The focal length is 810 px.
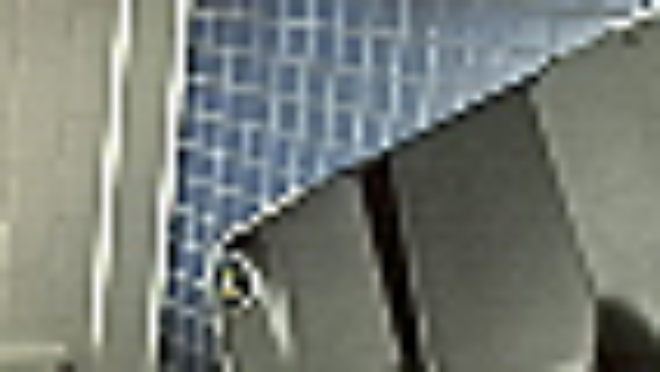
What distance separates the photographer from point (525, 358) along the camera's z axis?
2.150 ft

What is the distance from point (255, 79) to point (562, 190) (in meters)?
0.669

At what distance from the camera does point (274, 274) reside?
0.827m

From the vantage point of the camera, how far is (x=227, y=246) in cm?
87.2

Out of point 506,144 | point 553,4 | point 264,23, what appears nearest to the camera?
point 506,144

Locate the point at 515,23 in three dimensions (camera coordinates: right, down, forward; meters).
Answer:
(0.219, -0.191, 0.928)

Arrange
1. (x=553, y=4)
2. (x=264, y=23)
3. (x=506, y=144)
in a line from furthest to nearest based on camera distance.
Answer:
(x=264, y=23) → (x=553, y=4) → (x=506, y=144)

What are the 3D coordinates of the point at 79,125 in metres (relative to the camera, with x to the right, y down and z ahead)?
(-0.369, -0.092, 1.266)

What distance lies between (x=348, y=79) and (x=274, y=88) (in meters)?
0.142

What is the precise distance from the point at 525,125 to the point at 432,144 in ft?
0.341

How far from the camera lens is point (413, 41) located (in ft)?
3.374

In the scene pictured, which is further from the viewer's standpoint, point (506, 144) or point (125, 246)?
point (125, 246)

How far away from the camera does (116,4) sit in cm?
125.8

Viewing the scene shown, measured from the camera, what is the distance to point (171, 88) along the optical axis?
1.350 metres

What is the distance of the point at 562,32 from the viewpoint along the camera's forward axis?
88.8 cm

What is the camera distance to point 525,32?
3.023 feet

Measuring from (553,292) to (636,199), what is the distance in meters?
0.116

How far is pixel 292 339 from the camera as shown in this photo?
2.628 feet

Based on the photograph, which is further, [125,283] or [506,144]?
[125,283]

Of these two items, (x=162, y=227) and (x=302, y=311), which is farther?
(x=162, y=227)

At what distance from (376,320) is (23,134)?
27.59 inches

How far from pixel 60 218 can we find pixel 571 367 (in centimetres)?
88.9

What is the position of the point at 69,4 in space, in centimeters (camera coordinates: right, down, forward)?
(-36.8, -26.2, 120.9)
